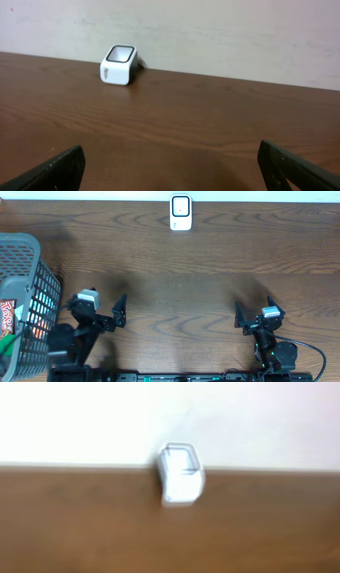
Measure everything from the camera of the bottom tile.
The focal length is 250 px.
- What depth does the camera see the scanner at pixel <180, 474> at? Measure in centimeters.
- 53.7 cm or so.
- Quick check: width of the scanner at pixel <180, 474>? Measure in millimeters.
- My estimate is 104 mm.
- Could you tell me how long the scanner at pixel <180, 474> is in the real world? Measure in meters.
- I'd say 0.150 m.
